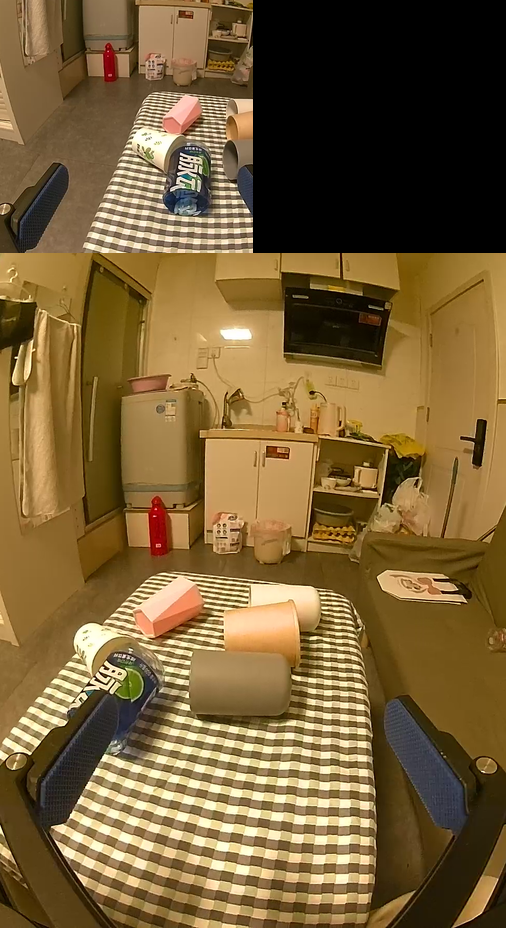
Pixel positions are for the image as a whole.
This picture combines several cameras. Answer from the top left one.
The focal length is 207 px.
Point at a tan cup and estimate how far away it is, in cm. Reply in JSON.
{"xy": [249, 123], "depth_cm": 37.6}
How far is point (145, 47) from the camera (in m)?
2.096
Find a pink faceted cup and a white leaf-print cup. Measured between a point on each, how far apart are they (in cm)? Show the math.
Pink faceted cup: pixel (182, 113), depth ~ 44.6 cm
White leaf-print cup: pixel (155, 148), depth ~ 33.7 cm
Difference across the image ~ 8.1 cm
Depth difference = 44.6 - 33.7 = 10.9 cm
Total distance = sqrt(difference across the image**2 + depth difference**2) = sqrt(8.1**2 + 10.9**2) = 13.6 cm
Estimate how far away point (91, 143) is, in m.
1.206
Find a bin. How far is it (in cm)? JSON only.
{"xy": [184, 74], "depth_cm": 189.9}
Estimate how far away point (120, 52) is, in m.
2.029
